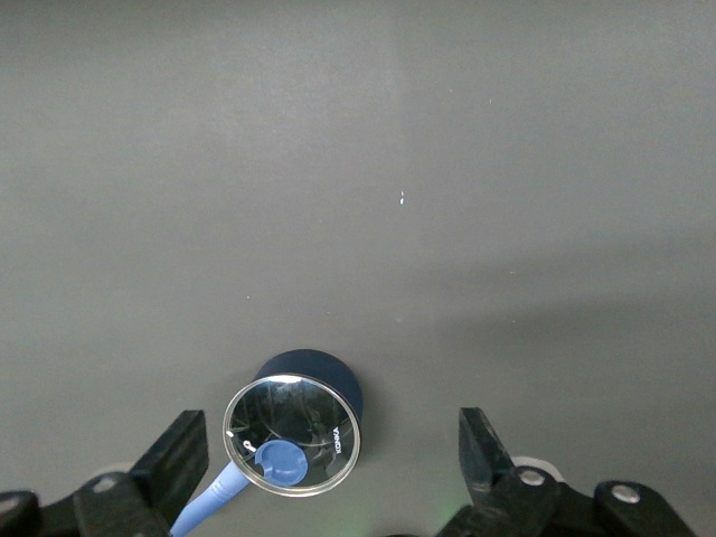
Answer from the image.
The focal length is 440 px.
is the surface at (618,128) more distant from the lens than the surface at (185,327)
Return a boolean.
false
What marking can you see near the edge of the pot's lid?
There is white lettering near the edge of the lid.
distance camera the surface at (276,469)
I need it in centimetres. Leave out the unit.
48.7
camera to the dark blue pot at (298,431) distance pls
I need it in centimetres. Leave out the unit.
52.9
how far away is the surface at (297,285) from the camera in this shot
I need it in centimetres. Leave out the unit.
56.6
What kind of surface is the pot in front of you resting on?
It is resting on a plain, smooth grey surface with a few tiny white specks.
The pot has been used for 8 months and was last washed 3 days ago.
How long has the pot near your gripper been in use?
8 months
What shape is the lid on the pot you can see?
Round
